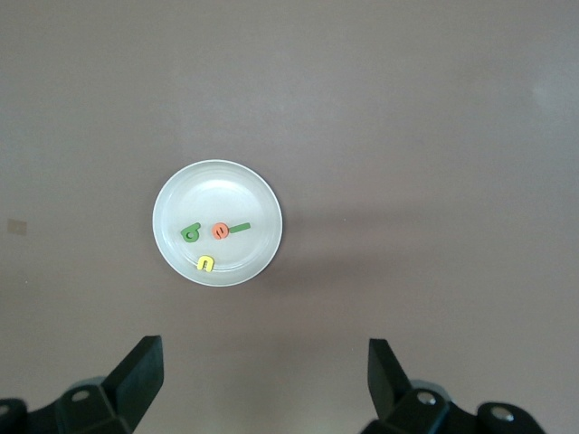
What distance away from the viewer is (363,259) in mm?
574

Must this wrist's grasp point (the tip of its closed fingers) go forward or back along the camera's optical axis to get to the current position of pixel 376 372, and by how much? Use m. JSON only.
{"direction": "back", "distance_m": 0.031}

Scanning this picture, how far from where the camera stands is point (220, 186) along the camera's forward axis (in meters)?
0.548

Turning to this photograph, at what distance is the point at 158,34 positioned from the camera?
51.3 cm

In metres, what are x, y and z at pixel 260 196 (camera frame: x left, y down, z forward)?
(0.050, -0.034, 0.549)

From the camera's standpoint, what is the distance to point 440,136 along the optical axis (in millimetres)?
541

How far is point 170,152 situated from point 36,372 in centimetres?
45.5

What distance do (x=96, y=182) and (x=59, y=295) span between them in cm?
20.5

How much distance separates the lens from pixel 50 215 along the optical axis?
556 millimetres

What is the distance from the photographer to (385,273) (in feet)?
1.895

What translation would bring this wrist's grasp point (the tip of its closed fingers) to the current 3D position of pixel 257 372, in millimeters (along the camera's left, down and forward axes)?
(49, 209, 442)

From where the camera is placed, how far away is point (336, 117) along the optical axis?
21.06 inches

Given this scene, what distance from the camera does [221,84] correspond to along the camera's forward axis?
0.525 metres

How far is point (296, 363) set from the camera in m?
0.603

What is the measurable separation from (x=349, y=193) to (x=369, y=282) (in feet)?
0.503

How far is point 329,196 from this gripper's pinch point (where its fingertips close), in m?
0.409

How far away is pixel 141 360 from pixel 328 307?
1.585ft

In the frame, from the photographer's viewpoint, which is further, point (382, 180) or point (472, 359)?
point (472, 359)

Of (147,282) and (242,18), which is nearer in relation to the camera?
(242,18)

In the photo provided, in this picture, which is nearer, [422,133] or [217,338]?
[422,133]

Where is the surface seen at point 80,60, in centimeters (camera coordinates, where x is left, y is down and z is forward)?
(31.6, -23.7, 51.8)

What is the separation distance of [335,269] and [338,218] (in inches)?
3.39

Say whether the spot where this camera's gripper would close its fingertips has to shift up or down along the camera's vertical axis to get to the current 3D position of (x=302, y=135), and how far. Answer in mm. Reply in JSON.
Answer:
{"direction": "up", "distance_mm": 188}

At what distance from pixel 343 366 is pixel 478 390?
24.3 centimetres

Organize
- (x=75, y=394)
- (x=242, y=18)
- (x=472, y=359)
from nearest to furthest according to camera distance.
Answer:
(x=75, y=394) < (x=242, y=18) < (x=472, y=359)

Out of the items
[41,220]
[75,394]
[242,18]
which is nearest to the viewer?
[75,394]

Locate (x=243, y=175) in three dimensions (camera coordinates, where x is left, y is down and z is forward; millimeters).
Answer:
(74, -66, 541)
